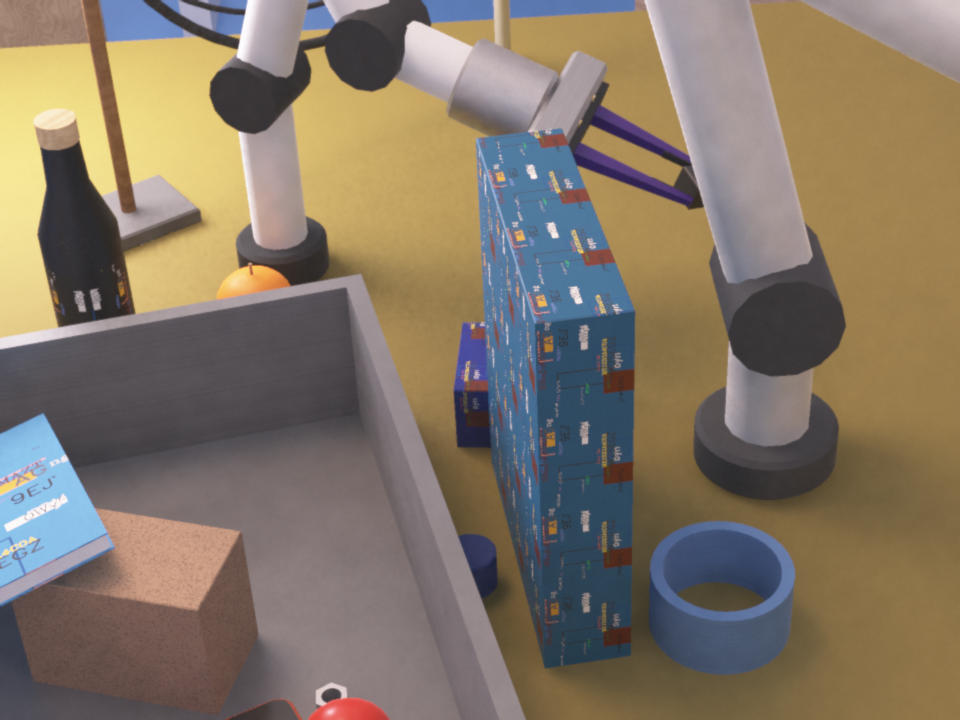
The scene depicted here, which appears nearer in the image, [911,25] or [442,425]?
[911,25]

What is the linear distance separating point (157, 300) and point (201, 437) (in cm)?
20.5

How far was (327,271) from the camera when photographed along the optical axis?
1.520 m

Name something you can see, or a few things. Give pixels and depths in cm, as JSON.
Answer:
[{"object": "bottle", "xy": [78, 231], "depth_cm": 130.5}]

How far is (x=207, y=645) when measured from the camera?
1.086 meters

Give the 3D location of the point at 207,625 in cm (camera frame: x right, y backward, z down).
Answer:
(-16.6, -108.1, 16.1)

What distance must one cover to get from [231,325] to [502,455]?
221mm

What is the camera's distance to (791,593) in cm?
112.7

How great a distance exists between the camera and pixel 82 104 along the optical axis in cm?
177.7

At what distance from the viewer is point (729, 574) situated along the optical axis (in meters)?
1.193

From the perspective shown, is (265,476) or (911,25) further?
(265,476)

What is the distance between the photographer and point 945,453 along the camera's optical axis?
1.296m

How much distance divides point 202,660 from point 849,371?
22.35 inches

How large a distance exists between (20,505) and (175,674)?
0.148 metres

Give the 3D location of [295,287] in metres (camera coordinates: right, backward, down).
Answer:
(-0.134, -1.289, -0.053)

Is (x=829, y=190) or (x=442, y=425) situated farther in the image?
(x=829, y=190)

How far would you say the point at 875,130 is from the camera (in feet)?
5.483

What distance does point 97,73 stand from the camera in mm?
1497
